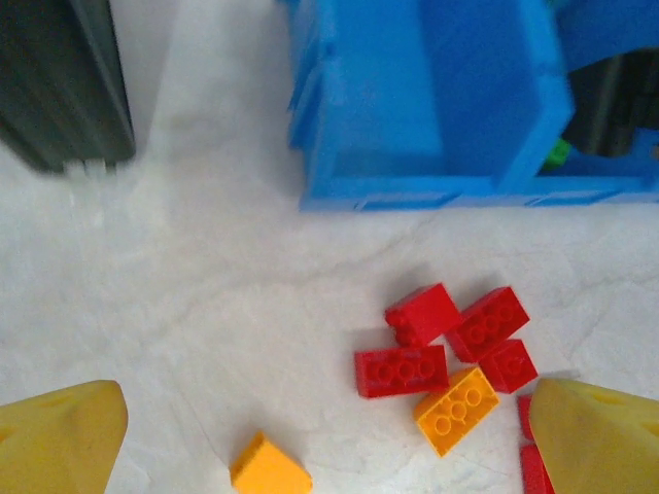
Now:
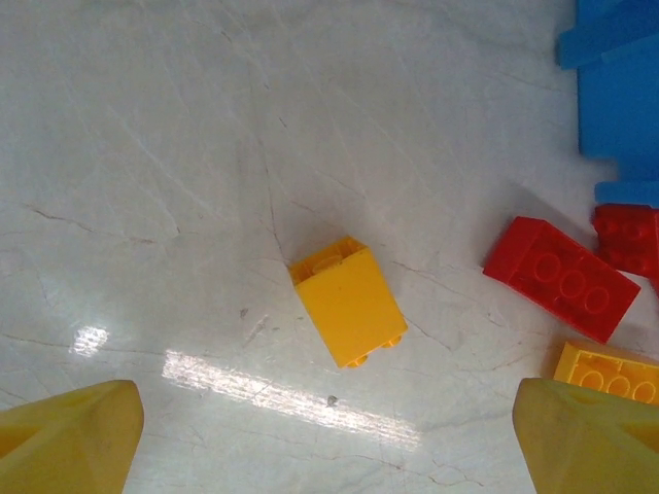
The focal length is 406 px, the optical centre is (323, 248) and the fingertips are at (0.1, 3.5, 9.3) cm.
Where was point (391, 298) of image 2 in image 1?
[293, 465]
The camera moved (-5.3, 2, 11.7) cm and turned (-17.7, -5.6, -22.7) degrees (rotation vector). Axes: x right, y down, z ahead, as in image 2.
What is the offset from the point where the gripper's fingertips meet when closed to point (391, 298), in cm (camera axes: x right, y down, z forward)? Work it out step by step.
Same point in image 1: (293, 465)
Lens distortion: small
Without the rotation = (293, 465) rotated by (17.7, 5.6, 22.7) degrees = (283, 307)
Shift in x = 283 − 391 = -108 px
Pixels from centre = 283 − 323 = -40 px
Depth = (focal length × move right − pixels from centre × move ahead) ÷ shift = (406 × (-5.3) − (-40) × 11.7) ÷ (-108) = (-2151.8 − (-468)) ÷ (-108) = -1683.8 ÷ (-108) = 15.6 cm
Right of the camera = (x − centre x) × depth ÷ focal length = (391 − 323) × 15.6 ÷ 406 = 2.6 cm
Down from the camera = (y − centre y) × depth ÷ focal length = (298 − 248) × 15.6 ÷ 406 = 1.9 cm
From the fingertips = (right, down, depth) − fingertips = (2.6, 1.9, 15.6) − (0.1, 3.5, 9.3) = (2.5, -1.6, 6.3) cm
Would the fingertips close on that exact spot? no
